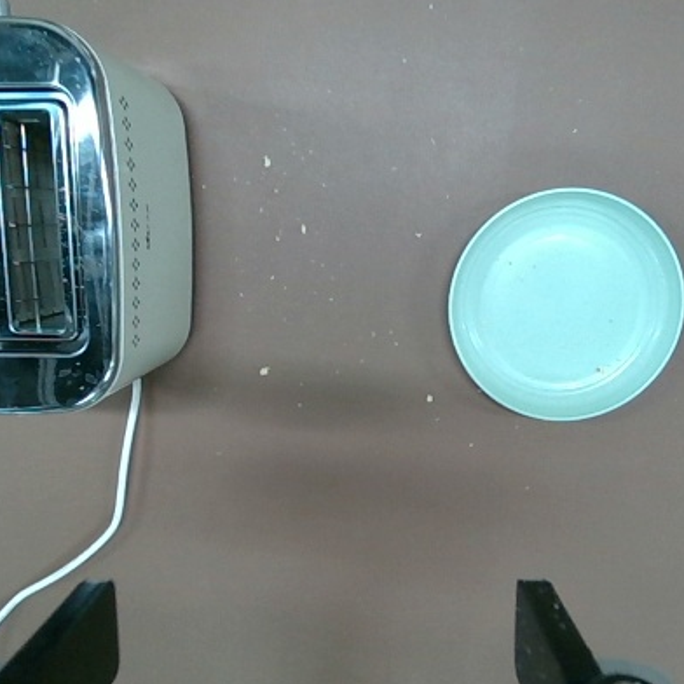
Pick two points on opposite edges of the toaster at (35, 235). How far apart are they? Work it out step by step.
True size ≈ 24.2 cm
Endpoints: (20, 16), (47, 410)
Apparent size = sqrt((47 - 20)^2 + (410 - 16)^2) = 395 px
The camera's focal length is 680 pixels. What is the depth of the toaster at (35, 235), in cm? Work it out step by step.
Depth = focal length * true size / apparent size = 680 * 24.2 / 395 = 41.7 cm
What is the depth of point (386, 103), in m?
0.569
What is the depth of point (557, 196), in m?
0.560
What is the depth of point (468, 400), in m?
0.608
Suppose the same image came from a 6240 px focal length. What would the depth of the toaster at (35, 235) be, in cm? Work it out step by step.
Depth = focal length * true size / apparent size = 6240 * 24.2 / 395 = 382.3 cm
